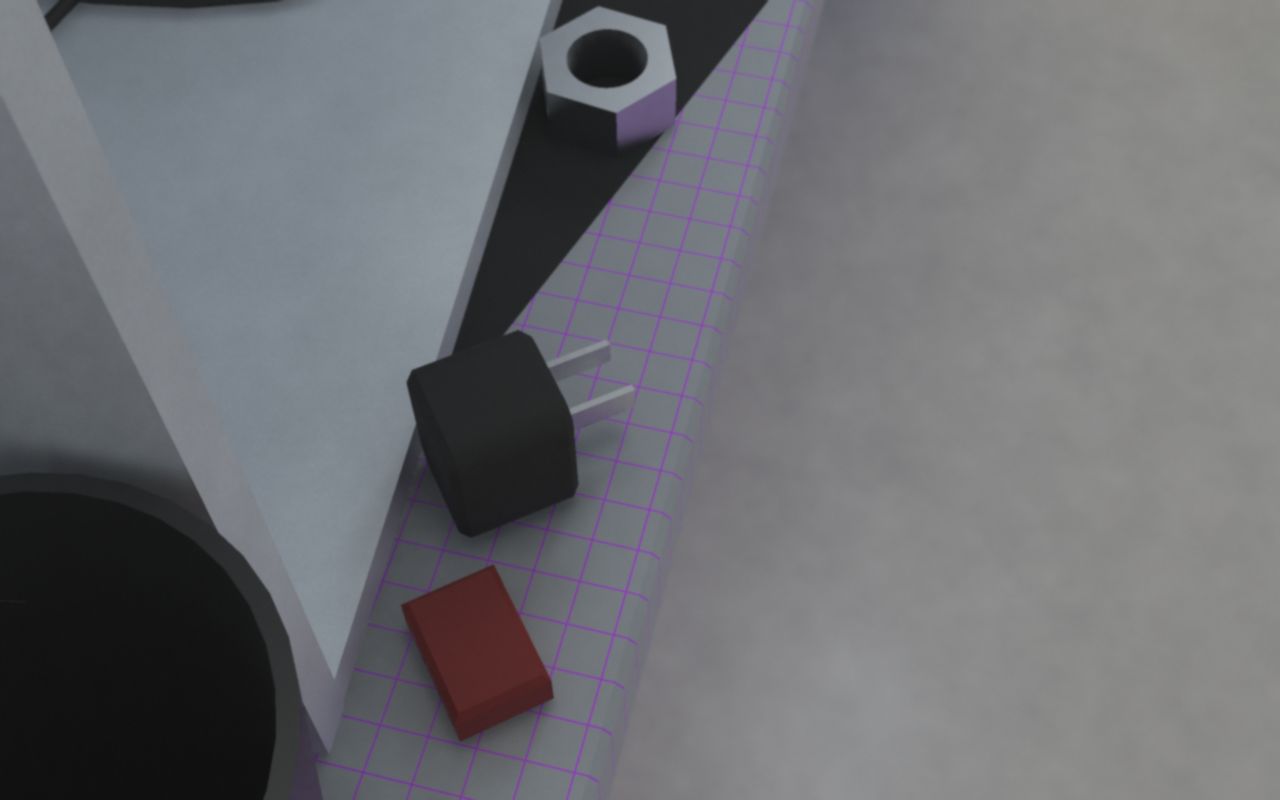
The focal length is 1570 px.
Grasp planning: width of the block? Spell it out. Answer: two centimetres
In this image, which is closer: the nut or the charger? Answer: the charger
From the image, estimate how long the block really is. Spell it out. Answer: three centimetres
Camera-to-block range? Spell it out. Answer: thirty-one centimetres
